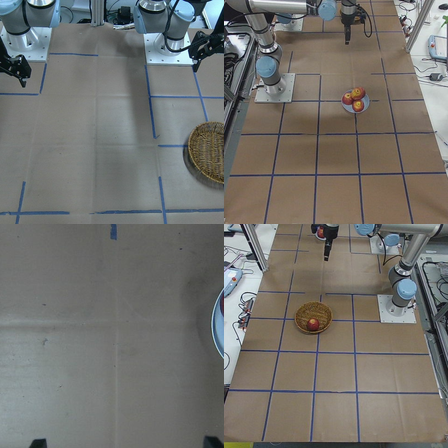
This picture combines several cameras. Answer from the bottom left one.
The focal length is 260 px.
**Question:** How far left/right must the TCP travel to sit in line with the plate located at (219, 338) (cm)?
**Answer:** Right 18.0 centimetres.

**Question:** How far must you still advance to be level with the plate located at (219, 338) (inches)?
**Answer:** Approximately 10.9 inches.

